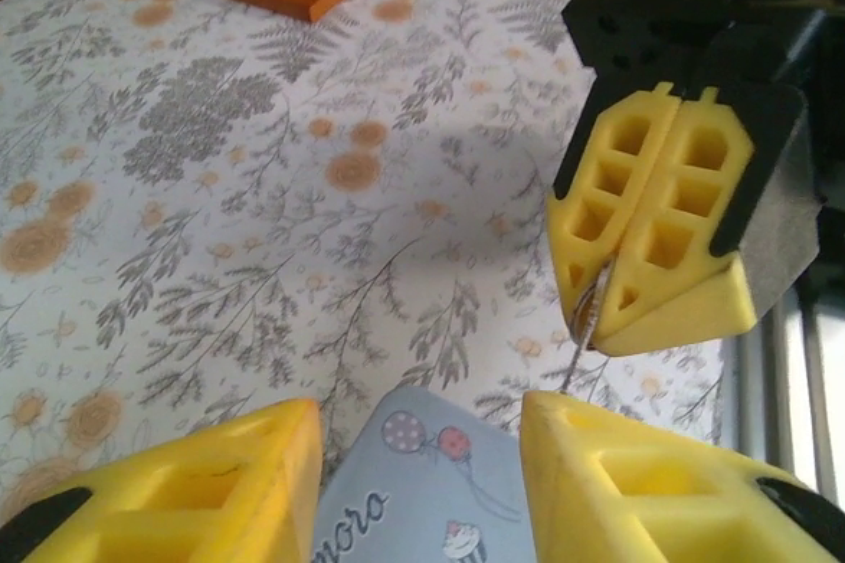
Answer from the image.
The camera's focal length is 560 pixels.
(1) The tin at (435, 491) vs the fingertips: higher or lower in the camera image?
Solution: Lower
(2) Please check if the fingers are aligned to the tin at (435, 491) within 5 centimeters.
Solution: No
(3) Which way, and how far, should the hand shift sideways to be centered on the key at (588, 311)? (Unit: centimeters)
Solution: Right 4.2 centimeters
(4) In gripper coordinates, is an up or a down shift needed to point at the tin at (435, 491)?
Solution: Down
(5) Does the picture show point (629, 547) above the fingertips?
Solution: No
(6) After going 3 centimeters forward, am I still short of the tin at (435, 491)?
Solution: Yes
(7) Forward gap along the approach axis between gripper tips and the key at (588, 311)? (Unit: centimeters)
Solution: About 4.5 centimeters
